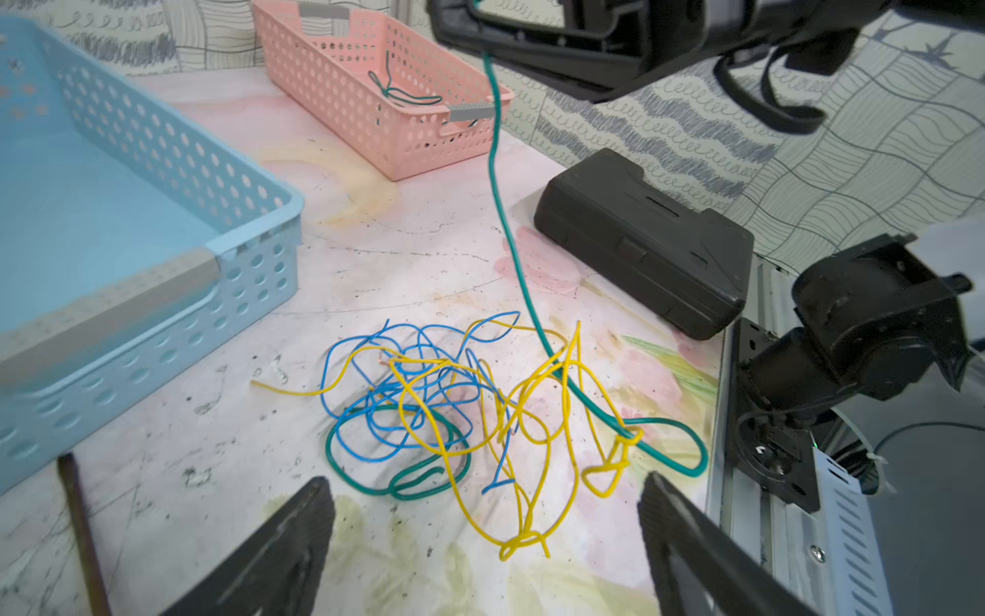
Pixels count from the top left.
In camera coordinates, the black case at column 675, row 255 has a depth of 0.351 m.
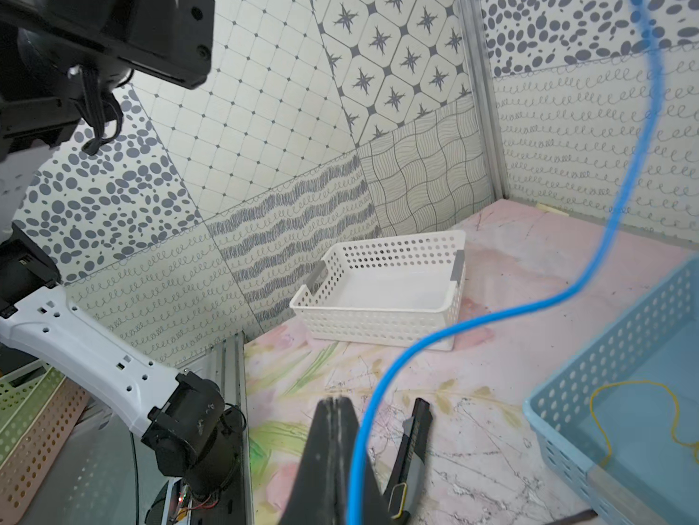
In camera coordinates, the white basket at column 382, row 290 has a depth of 0.655 m.
